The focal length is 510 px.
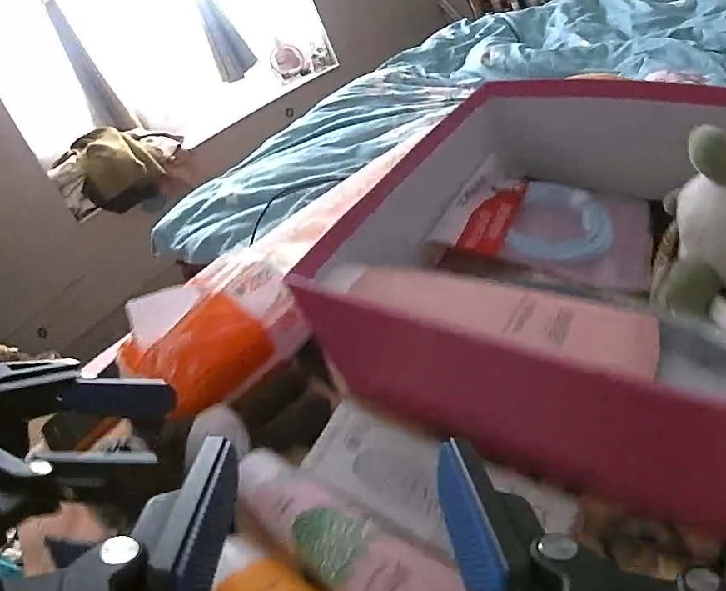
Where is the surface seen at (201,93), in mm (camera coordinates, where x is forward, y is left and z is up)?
(2316, 788, 1008)

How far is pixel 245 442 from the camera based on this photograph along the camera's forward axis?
30.0 centimetres

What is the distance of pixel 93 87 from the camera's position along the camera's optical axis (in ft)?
6.445

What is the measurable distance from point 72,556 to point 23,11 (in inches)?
93.21

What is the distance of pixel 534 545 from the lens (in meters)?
0.075

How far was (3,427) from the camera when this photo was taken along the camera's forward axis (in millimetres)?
202

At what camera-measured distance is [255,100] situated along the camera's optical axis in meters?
2.343

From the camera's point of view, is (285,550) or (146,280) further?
(146,280)

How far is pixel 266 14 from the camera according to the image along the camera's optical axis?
7.546 ft

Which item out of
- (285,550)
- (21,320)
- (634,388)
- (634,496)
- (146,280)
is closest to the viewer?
(634,388)

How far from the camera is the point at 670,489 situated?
16.2 centimetres

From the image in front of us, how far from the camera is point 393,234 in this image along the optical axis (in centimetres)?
31.3

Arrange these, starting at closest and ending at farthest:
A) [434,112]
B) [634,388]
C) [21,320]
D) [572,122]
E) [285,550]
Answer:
[634,388]
[285,550]
[572,122]
[434,112]
[21,320]

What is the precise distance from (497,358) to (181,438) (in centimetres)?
20.3

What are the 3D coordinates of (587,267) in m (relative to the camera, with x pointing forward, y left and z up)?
(0.297, -0.139, 0.019)

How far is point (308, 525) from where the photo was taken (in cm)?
23.4

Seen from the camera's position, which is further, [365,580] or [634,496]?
[365,580]

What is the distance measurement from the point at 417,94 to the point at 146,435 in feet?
3.416

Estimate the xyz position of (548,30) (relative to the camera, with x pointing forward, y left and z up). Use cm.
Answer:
(129.3, -54.9, 77.9)

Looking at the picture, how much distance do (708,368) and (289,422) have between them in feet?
0.762

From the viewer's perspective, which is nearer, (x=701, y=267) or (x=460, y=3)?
(x=701, y=267)

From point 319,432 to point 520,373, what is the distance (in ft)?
0.519

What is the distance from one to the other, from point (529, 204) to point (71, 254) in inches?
80.27
